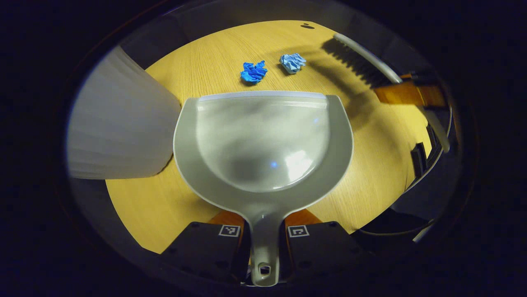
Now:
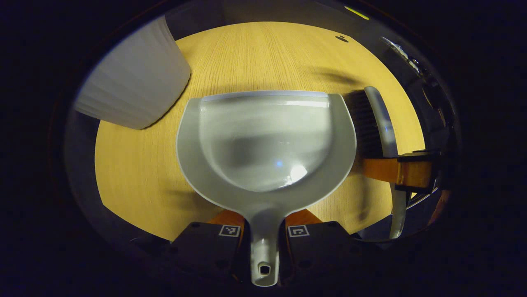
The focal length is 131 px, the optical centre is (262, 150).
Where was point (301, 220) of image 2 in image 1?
on the gripper
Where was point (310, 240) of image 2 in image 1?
on the gripper
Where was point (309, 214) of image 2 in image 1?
on the gripper
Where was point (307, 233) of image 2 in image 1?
on the gripper
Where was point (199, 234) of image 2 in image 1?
on the gripper
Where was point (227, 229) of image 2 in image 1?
on the gripper
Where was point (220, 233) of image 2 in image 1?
on the gripper
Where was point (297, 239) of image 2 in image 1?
on the gripper
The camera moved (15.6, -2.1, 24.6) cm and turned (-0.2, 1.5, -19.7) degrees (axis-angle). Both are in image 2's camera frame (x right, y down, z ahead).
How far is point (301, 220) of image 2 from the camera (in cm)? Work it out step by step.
Same point in image 1: it moves with the camera, so can't triangulate
Depth by eye ≈ 9.7 cm
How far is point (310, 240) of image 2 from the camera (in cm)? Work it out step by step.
Same point in image 1: it moves with the camera, so can't triangulate
Depth by eye ≈ 6.3 cm
